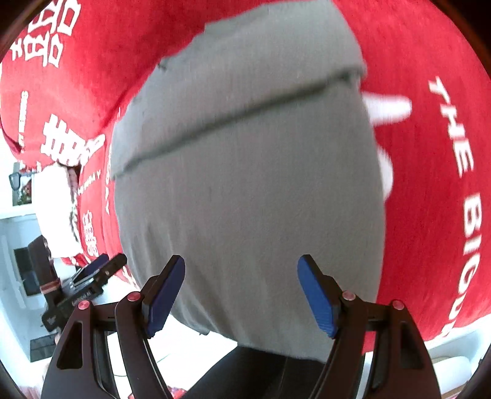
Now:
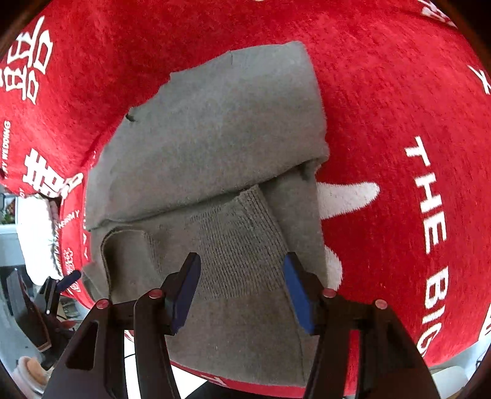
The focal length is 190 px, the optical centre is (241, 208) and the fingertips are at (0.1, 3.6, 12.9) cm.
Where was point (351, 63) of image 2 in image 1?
[374, 18]
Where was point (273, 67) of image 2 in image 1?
[307, 14]
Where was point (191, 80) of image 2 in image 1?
[227, 28]
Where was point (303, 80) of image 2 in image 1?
[336, 21]
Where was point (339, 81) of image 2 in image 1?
[366, 29]
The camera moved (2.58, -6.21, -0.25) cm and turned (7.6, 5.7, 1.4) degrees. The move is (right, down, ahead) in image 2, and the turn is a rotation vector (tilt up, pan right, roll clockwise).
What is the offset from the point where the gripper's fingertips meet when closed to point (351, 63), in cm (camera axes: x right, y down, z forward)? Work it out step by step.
Match in image 1: (374, 18)
Lens distortion: too large to triangulate
Estimated depth ≈ 13.7 cm
Right of the camera ≈ 12.2 cm
Down from the camera ≈ -16.1 cm
From the fingertips = (right, down, depth) - fingertips = (12.2, -16.1, 13.7) - (0.1, 3.6, 12.9) = (12.1, -19.7, 0.8) cm
Would closing now pinch that exact spot? no
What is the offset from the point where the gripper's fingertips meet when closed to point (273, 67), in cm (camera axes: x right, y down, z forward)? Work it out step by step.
Match in image 1: (307, 14)
Lens distortion: too large to triangulate
Estimated depth ≈ 15.5 cm
Right of the camera ≈ 3.3 cm
Down from the camera ≈ -14.6 cm
From the fingertips = (right, down, depth) - fingertips = (3.3, -14.6, 15.5) - (0.1, 3.6, 12.9) = (3.2, -18.2, 2.6) cm
Would closing now pinch that exact spot? no
